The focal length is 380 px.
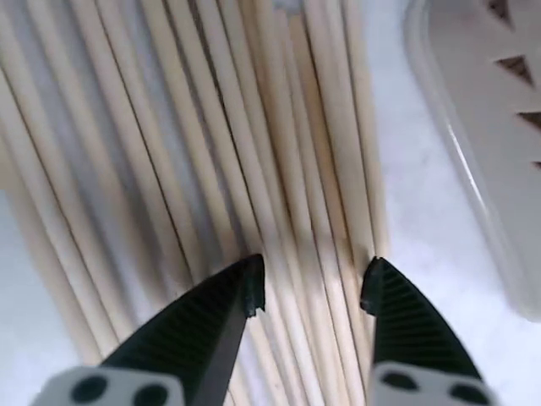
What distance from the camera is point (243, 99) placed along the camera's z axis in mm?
117

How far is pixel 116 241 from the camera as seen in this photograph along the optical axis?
0.386 feet

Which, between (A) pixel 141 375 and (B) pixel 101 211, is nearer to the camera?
(A) pixel 141 375

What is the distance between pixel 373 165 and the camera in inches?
5.15

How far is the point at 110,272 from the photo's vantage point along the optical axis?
0.12m

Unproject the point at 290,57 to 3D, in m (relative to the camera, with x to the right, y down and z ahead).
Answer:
(0.004, -0.045, 0.118)

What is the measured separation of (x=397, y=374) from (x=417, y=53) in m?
0.10

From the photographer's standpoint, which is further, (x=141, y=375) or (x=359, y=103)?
(x=359, y=103)

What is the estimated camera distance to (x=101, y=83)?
106 millimetres

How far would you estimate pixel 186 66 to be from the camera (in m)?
0.11

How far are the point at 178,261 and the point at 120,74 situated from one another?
5.9 centimetres

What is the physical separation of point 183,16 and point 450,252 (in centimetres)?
12.2

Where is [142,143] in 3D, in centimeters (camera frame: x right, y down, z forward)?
(-4.0, -1.8, 11.2)

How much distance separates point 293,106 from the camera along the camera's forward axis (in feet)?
0.40

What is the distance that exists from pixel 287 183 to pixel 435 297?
2.98 inches

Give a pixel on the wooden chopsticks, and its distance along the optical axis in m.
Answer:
(211, 127), 0.117 m

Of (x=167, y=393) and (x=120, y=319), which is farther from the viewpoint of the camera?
(x=120, y=319)

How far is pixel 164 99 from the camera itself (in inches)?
4.44
